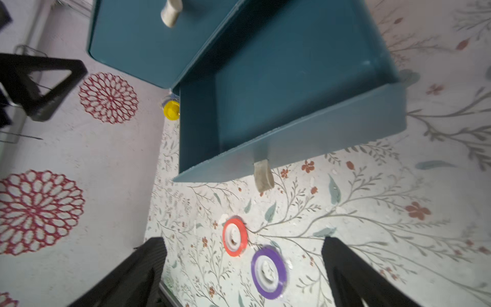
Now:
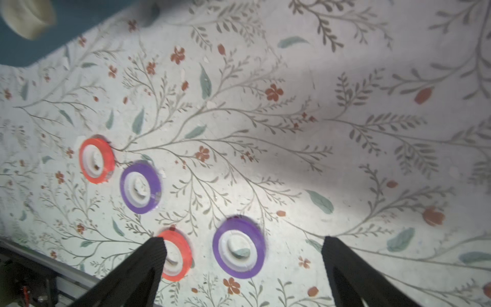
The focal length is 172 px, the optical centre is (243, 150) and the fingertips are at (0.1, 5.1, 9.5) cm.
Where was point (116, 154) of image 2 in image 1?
[249, 235]
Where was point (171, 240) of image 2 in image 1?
out of view
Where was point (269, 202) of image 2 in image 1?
out of view
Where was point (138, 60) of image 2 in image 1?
[275, 166]
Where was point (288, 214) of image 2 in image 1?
out of view
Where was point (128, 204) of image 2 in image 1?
[256, 284]
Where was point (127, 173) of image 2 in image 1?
[258, 255]
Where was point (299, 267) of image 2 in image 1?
out of view
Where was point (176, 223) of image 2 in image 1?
out of view
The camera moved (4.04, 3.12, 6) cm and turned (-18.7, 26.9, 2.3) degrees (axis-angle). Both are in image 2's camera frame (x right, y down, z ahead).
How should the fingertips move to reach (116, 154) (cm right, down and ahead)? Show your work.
Same point in image 1: (249, 235)
Lens distortion: small
With the camera's turn undone = (249, 235) rotated by (18.7, -26.9, -2.3) degrees = (169, 178)
Shift in x = 169 - 116 = 53 px
Pixels from centre = 169 - 243 = -74 px
Depth = (focal length * move right - pixels from centre * move ahead) / shift = (172 * 4.04 - (-74) * 6) / 53 = (694.88 - (-444)) / 53 = 1138.88 / 53 = 21.5 cm
Right of the camera = (x - centre x) * depth / focal length = (116 - 243) * 21.5 / 172 = -15.9 cm
Down from the camera = (y - centre y) * depth / focal length = (154 - 150) * 21.5 / 172 = 0.5 cm
Offset = (right, down, depth) - fingertips = (-15.9, 0.5, 21.5) - (0.1, 5.1, 9.5) = (-16.0, -4.6, 12.0) cm
Is that point where the fingertips would close? no
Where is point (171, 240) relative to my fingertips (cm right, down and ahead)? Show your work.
Same point in image 1: out of view, so can't triangulate
Depth: about 19.3 cm
Right of the camera: about -8.1 cm
Down from the camera: about 9.5 cm
Offset = (right, down, depth) - fingertips = (-8.1, 9.5, 19.3) - (0.1, 5.1, 9.5) = (-8.2, 4.4, 9.8) cm
Is that point where the fingertips would close? no
